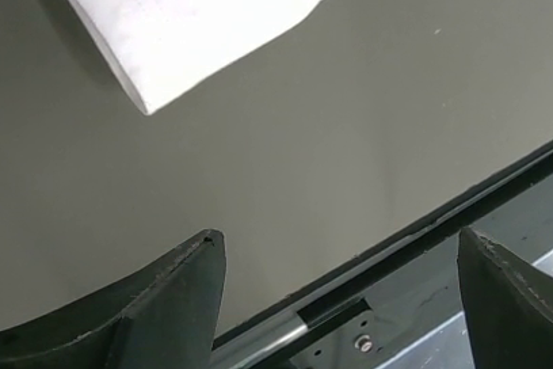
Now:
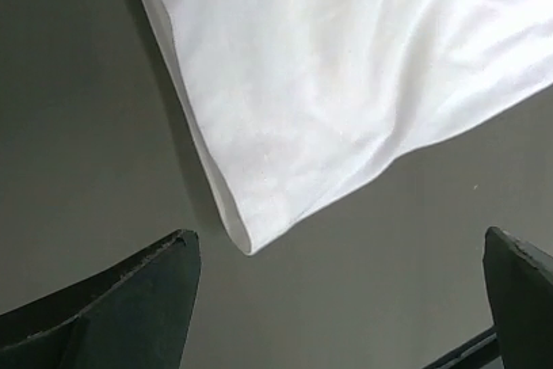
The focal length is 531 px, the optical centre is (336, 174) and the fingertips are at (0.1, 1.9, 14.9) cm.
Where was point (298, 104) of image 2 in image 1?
out of view
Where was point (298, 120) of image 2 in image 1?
out of view
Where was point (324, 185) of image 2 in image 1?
[233, 29]
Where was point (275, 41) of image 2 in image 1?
out of view
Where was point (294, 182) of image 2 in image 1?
[192, 23]
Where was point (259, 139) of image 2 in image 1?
out of view
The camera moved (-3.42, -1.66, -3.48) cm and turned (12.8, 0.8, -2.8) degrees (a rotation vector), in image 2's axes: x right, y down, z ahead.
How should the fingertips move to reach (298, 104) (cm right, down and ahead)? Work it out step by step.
Match in image 1: out of view, so can't triangulate
Depth by eye ≈ 22.1 cm
Right of the camera = (x − centre x) × depth ÷ focal length = (298 − 336) × 22.1 ÷ 531 = -1.6 cm
Down from the camera = (y − centre y) × depth ÷ focal length = (104 − 174) × 22.1 ÷ 531 = -2.9 cm
From the fingertips = (right, down, depth) − fingertips = (-1.6, -2.9, 22.1) − (0.1, 1.9, 14.9) = (-1.7, -4.8, 7.2) cm
Between the fingers? no
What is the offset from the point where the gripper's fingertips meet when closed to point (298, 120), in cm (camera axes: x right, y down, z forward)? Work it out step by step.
Match in image 1: out of view, so can't triangulate
Depth by eye ≈ 22.4 cm
Right of the camera = (x − centre x) × depth ÷ focal length = (298 − 336) × 22.4 ÷ 531 = -1.6 cm
Down from the camera = (y − centre y) × depth ÷ focal length = (120 − 174) × 22.4 ÷ 531 = -2.3 cm
From the fingertips = (right, down, depth) − fingertips = (-1.6, -2.3, 22.4) − (0.1, 1.9, 14.9) = (-1.7, -4.2, 7.5) cm
Between the fingers? no
